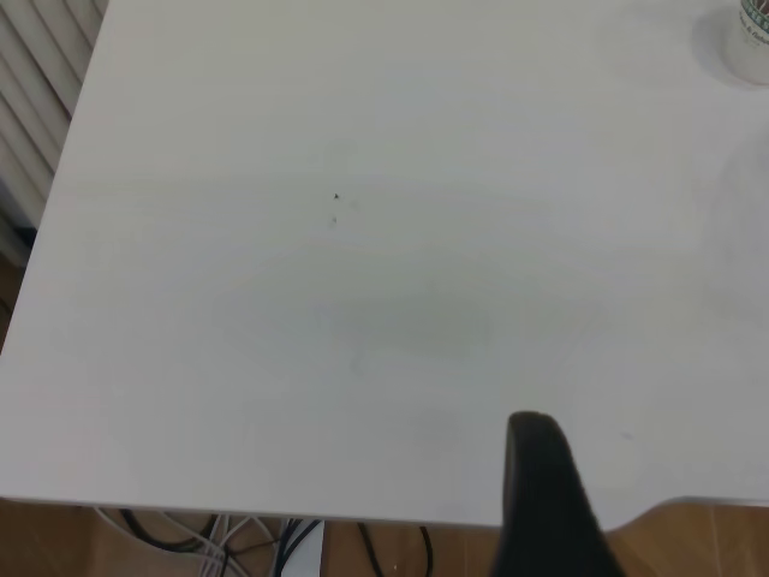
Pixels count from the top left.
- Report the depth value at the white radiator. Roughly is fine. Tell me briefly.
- Estimated at 77 centimeters.
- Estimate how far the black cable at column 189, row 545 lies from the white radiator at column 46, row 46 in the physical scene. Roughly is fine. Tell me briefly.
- Best guess: 86 centimeters.
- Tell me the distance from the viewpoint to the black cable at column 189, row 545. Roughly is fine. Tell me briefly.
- Around 129 centimeters.
